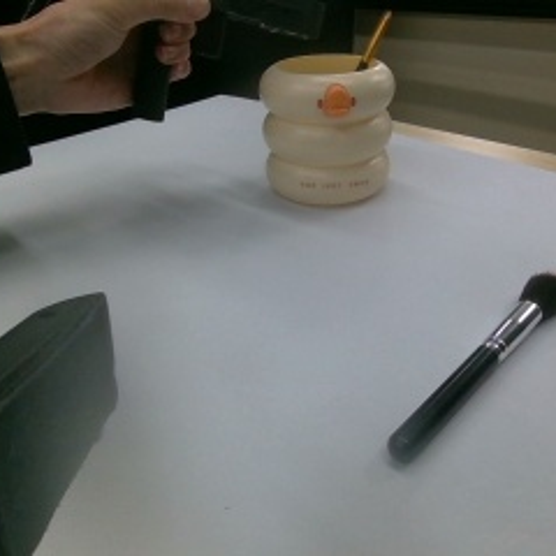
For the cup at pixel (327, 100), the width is 9.7 cm.
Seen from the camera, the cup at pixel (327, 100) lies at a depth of 34.2 cm.
